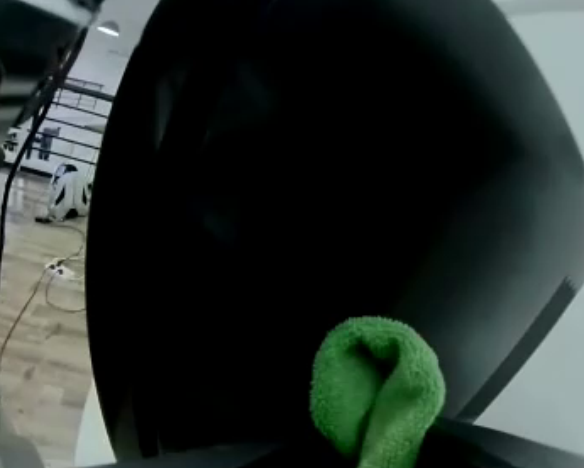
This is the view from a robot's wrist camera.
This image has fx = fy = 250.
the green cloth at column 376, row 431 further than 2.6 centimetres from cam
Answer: Yep.
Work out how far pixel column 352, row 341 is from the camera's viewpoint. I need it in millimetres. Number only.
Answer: 75
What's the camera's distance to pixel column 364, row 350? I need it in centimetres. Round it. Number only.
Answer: 8
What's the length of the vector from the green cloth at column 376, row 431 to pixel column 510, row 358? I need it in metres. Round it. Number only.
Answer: 0.23
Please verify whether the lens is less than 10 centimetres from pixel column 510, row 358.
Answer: Nope.
